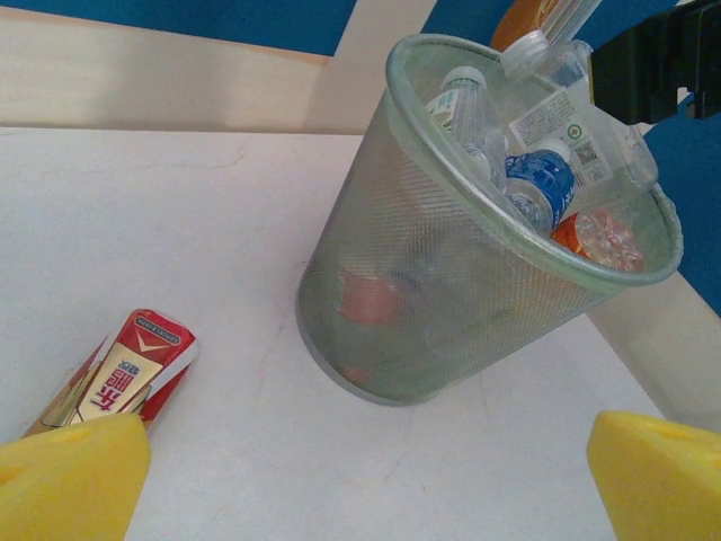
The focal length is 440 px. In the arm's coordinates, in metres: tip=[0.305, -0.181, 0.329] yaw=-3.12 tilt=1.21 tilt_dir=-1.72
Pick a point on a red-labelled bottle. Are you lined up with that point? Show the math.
Red-labelled bottle: pixel (133, 370)
Where the gripper would land, going straight down: below the picture
Gap right in the picture ≈ -0.073 m
Gap up in the picture ≈ 0.122 m
Picture right, in the arm's axes = (cos(yaw), sin(yaw)) = (cos(-3.12), sin(-3.12)) = (-1.000, -0.022)
Picture up, in the arm's axes = (-sin(yaw), cos(yaw)) = (0.022, -1.000)
Move = gap right × picture right + gap up × picture up = -0.073 × (-1.000, -0.022) + 0.122 × (0.022, -1.000) = (0.076, -0.120) m
New position = tip + move = (0.305, -0.181) + (0.076, -0.120) = (0.381, -0.301) m
Distance to move = √(0.076² + (-0.120)²) = 0.142 m
Lined up (within 0.02 m)? 0.142 ≥ 0.02, so no
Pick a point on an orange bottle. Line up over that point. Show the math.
Orange bottle: pixel (598, 237)
Where the gripper would land, going straight down: below the picture
Gap right in the picture ≈ 0.210 m
Gap up in the picture ≈ 0.196 m
Picture right, in the arm's axes = (cos(yaw), sin(yaw)) = (cos(-3.12), sin(-3.12)) = (-1.000, -0.022)
Picture up, in the arm's axes = (-sin(yaw), cos(yaw)) = (0.022, -1.000)
Move = gap right × picture right + gap up × picture up = 0.210 × (-1.000, -0.022) + 0.196 × (0.022, -1.000) = (-0.206, -0.201) m
New position = tip + move = (0.305, -0.181) + (-0.206, -0.201) = (0.099, -0.382) m
Distance to move = √((-0.206)² + (-0.201)²) = 0.288 m
Lined up already (within 0.02 m)? 0.288 ≥ 0.02, so no
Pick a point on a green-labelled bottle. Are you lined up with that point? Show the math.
Green-labelled bottle: pixel (455, 100)
Where the gripper would land, going straight down: below the picture
Gap right in the picture ≈ 0.090 m
Gap up in the picture ≈ 0.275 m
Picture right, in the arm's axes = (cos(yaw), sin(yaw)) = (cos(-3.12), sin(-3.12)) = (-1.000, -0.022)
Picture up, in the arm's axes = (-sin(yaw), cos(yaw)) = (0.022, -1.000)
Move = gap right × picture right + gap up × picture up = 0.090 × (-1.000, -0.022) + 0.275 × (0.022, -1.000) = (-0.084, -0.277) m
New position = tip + move = (0.305, -0.181) + (-0.084, -0.277) = (0.221, -0.458) m
Distance to move = √((-0.084)² + (-0.277)²) = 0.289 m
Lined up (within 0.02 m)? 0.289 ≥ 0.02, so no
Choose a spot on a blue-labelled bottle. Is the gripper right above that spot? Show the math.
Blue-labelled bottle: pixel (539, 187)
Where the gripper would land, going straight down: below the picture
Gap right in the picture ≈ 0.159 m
Gap up in the picture ≈ 0.220 m
Picture right, in the arm's axes = (cos(yaw), sin(yaw)) = (cos(-3.12), sin(-3.12)) = (-1.000, -0.022)
Picture up, in the arm's axes = (-sin(yaw), cos(yaw)) = (0.022, -1.000)
Move = gap right × picture right + gap up × picture up = 0.159 × (-1.000, -0.022) + 0.220 × (0.022, -1.000) = (-0.154, -0.223) m
New position = tip + move = (0.305, -0.181) + (-0.154, -0.223) = (0.151, -0.404) m
Distance to move = √((-0.154)² + (-0.223)²) = 0.271 m
Lined up (within 0.02 m)? 0.271 ≥ 0.02, so no
